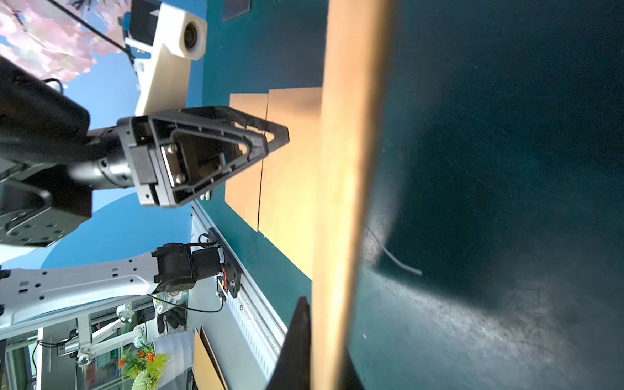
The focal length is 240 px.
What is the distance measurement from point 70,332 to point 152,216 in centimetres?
49.4

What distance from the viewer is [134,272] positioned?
46.2 cm

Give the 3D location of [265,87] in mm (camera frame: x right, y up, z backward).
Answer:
(-81, 175, -404)

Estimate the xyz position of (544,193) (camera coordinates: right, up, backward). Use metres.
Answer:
(0.144, 0.001, -0.151)

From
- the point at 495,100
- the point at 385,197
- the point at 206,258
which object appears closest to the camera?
the point at 495,100

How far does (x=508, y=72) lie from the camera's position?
158mm

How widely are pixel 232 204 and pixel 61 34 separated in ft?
1.175

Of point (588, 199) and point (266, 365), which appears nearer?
point (588, 199)

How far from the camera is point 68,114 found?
0.574 ft

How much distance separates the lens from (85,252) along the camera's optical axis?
2.243 ft

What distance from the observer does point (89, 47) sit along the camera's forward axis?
0.266 m

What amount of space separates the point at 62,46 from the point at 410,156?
38.5 cm

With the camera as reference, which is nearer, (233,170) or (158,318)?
(233,170)

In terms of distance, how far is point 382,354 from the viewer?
255 millimetres

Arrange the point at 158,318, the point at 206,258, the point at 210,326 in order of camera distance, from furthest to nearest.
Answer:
the point at 158,318 > the point at 210,326 > the point at 206,258

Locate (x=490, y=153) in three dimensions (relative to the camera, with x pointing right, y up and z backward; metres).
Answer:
(0.126, 0.028, -0.170)

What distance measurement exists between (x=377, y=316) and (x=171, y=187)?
0.734 feet

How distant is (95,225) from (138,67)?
729 millimetres

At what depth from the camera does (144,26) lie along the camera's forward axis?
0.548ft

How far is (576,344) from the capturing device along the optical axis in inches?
5.85

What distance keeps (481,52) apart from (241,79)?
431 millimetres

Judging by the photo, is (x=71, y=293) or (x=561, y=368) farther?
(x=71, y=293)

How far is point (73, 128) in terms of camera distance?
182 millimetres
